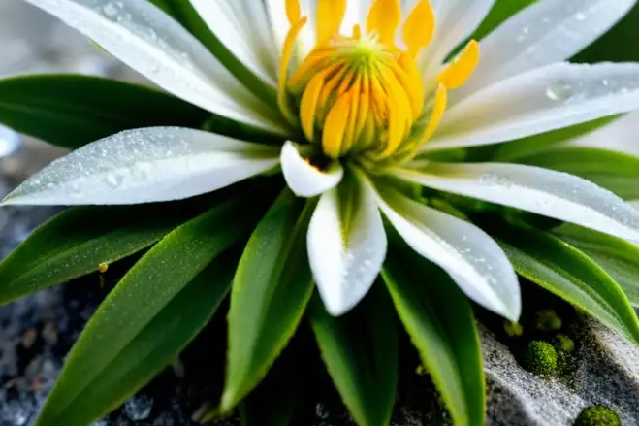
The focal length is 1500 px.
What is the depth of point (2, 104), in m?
0.112
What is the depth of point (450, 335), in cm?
10.1
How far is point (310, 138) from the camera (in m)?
0.111
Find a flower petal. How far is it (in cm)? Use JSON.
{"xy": [145, 44], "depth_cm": 10.8}
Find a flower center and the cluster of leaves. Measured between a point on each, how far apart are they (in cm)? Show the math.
Flower center: pixel (364, 77), depth ≈ 10.8 cm
Cluster of leaves: pixel (273, 252), depth ≈ 10.2 cm
Difference in the image plane ≈ 1.4 cm
Depth difference = 10.8 - 10.2 = 0.6 cm
Distance = sqrt(difference in the image plane^2 + depth difference^2) = sqrt(1.4^2 + 0.6^2) = 1.5 cm
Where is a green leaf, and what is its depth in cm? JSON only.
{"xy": [139, 328], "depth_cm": 9.9}
